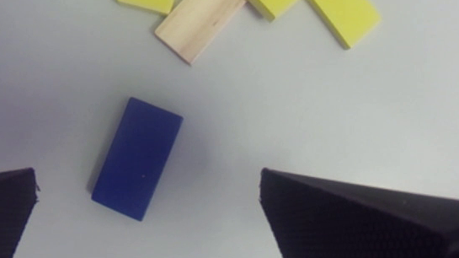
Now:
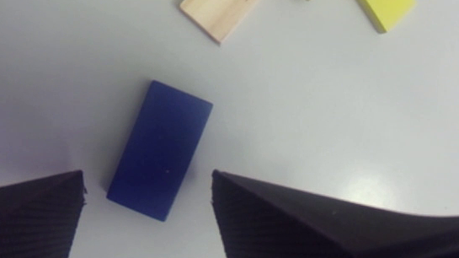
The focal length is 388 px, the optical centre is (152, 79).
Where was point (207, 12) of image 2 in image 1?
[178, 36]
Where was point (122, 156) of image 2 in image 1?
[104, 162]
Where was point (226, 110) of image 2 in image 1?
[196, 123]
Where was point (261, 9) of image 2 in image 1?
[228, 32]
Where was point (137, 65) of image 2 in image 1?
[118, 84]
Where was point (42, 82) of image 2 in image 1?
[38, 99]
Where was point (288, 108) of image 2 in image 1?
[254, 120]
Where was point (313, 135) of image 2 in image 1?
[279, 145]
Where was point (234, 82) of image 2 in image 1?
[204, 98]
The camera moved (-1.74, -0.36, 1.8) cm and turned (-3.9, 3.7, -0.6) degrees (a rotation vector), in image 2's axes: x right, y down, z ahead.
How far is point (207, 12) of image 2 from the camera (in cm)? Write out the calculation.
Match in image 1: (178, 36)
Lens distortion: small
Corrected for the turn = (178, 36) rotated by (3.9, -3.7, 0.6) degrees = (154, 9)
Disparity in x = 154 - 207 = -53 px
Pixels from centre = 154 - 152 = 2 px
Depth = (focal length * move right - pixels from centre * move ahead) / disparity = (388 * (-1.74) - 2 * 1.8) / (-53) = (-675.12 - 3.6) / (-53) = -678.72 / (-53) = 12.8 cm
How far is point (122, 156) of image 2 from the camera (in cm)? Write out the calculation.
Match in image 1: (104, 162)
Lens distortion: small
Corrected for the turn = (104, 162) rotated by (3.9, -3.7, 0.6) degrees = (78, 135)
Disparity in x = 78 - 122 = -44 px
Pixels from centre = 78 - 152 = -74 px
Depth = (focal length * move right - pixels from centre * move ahead) / disparity = (388 * (-1.74) - (-74) * 1.8) / (-44) = (-675.12 - (-133.2)) / (-44) = -541.92 / (-44) = 12.3 cm
